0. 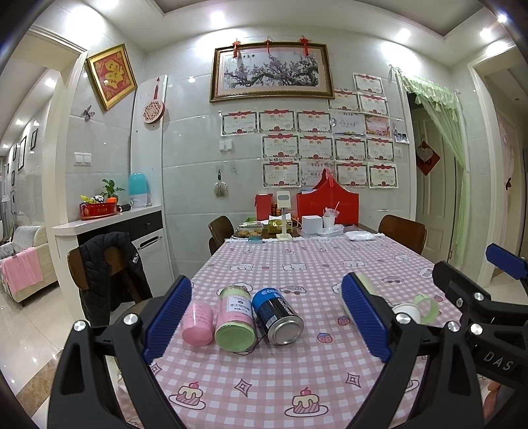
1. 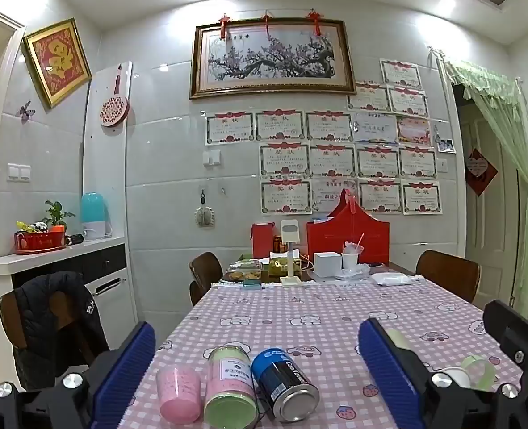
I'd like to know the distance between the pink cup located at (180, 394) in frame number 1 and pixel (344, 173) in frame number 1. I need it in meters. 1.42 meters
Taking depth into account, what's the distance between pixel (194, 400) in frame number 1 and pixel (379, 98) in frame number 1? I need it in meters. 1.73 meters
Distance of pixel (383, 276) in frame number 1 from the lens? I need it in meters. 0.94 meters
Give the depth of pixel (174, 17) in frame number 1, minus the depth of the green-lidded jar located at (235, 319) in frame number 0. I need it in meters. 1.25 meters
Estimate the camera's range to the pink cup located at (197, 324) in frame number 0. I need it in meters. 0.30 meters
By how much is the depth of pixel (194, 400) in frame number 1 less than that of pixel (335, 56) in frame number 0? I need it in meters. 0.98 meters
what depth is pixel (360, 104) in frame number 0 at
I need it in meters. 1.33 meters
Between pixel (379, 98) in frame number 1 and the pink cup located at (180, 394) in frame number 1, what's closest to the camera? the pink cup located at (180, 394) in frame number 1
